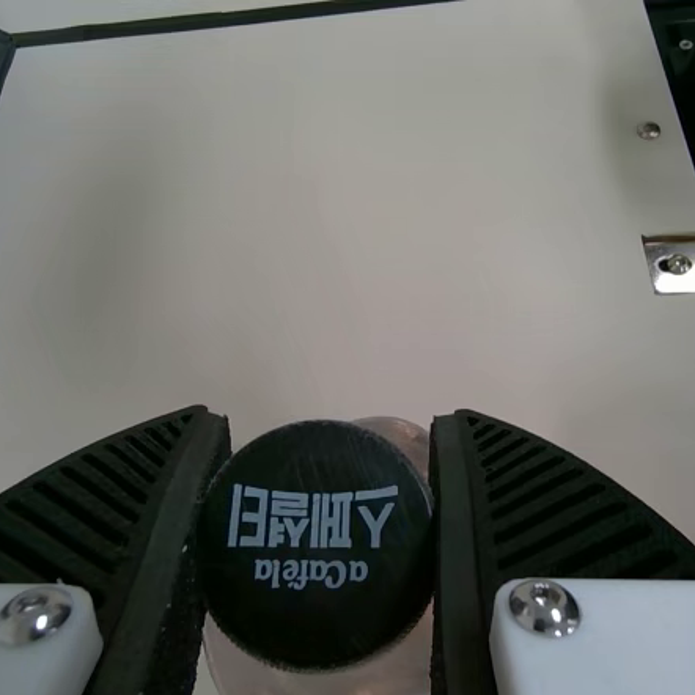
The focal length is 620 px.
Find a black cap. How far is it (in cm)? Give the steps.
Location: (318, 546)
Edges: (316, 422), (316, 667)
Apparent size = 667 - 422 = 245 px
Physical size ≈ 3.8 cm
Depth = focal length * physical size / apparent size = 620 * 3.8 / 245 = 9.6 cm
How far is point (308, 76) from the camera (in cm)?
41.5
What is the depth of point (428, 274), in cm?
34.0
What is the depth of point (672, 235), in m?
0.337
